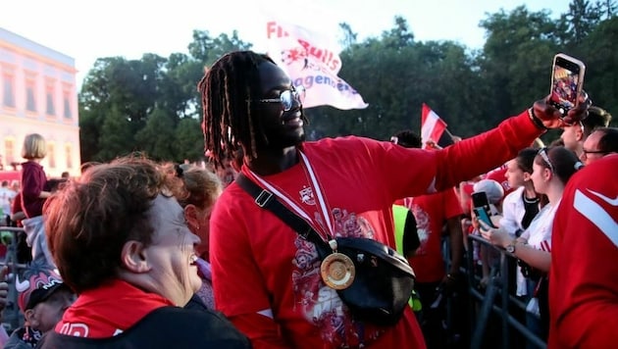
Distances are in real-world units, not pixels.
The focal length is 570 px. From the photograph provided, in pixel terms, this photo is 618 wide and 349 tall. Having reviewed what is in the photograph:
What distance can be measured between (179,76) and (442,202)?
4353 cm

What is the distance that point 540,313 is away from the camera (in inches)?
133

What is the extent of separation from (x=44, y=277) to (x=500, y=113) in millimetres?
40520

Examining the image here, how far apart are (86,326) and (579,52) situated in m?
41.4

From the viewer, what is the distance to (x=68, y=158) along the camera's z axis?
131ft

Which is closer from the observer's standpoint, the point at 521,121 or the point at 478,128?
the point at 521,121

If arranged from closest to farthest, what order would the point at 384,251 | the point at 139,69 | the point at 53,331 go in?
1. the point at 53,331
2. the point at 384,251
3. the point at 139,69

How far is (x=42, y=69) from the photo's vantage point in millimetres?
37156

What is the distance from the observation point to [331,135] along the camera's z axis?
1591 inches

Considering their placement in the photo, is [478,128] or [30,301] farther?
[478,128]

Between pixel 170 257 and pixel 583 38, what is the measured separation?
46405 mm

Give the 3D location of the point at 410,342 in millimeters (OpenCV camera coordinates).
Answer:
(370, 613, 2084)

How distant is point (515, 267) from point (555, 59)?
2.40 m

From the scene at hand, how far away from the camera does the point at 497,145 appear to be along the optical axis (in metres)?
2.08

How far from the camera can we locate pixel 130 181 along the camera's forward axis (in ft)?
5.04

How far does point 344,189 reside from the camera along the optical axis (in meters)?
2.08

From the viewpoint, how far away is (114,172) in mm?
1554

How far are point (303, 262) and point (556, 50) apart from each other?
41901 millimetres

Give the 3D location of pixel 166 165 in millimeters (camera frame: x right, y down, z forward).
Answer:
(-517, -34, 2068)

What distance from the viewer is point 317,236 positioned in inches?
77.2

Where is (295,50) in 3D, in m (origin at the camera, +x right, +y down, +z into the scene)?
(-0.20, -1.83, 8.42)

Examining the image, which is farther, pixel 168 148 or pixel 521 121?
pixel 168 148

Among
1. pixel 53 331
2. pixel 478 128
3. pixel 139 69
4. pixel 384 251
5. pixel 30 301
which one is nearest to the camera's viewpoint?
pixel 53 331
